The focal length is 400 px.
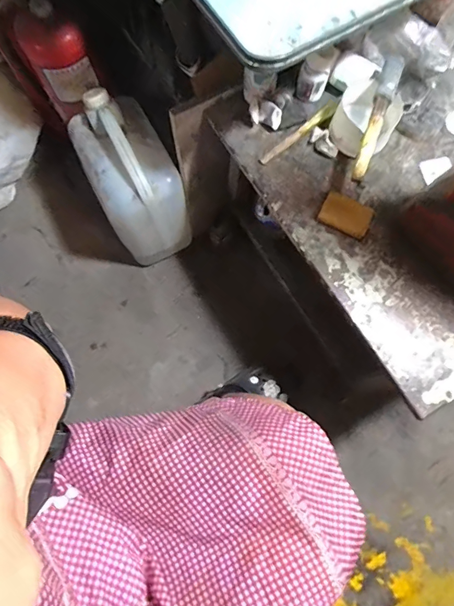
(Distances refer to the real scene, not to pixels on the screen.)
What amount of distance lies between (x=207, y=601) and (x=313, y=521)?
0.128 metres

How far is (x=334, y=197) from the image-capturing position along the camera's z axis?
0.588 meters

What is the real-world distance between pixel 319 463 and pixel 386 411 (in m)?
0.515

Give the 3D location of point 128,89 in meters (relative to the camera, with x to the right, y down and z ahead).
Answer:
(-0.202, -0.436, 0.825)

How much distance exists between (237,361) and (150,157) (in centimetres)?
45.6

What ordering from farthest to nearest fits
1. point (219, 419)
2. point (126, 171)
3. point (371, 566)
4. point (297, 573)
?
point (371, 566) → point (126, 171) → point (219, 419) → point (297, 573)

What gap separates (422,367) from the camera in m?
0.532

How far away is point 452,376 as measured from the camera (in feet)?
1.732

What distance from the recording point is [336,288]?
0.561m

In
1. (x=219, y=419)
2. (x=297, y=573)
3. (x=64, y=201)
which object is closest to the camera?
(x=297, y=573)

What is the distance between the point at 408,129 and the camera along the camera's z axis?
60.7 centimetres

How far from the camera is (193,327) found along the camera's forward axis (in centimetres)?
92.9

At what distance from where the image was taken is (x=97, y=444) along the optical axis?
468mm

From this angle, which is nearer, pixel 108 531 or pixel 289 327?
pixel 108 531

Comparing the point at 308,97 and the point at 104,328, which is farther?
the point at 104,328

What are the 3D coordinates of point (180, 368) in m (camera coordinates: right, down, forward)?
(-0.103, 0.147, 0.904)

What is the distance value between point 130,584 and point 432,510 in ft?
2.290

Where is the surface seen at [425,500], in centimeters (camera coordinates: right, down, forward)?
(41.3, 41.1, 84.2)

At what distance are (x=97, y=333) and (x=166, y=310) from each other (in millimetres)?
163

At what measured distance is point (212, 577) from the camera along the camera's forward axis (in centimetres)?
40.4

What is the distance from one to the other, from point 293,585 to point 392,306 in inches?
13.93

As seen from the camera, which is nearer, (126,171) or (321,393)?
(126,171)

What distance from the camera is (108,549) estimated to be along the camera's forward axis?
402 mm
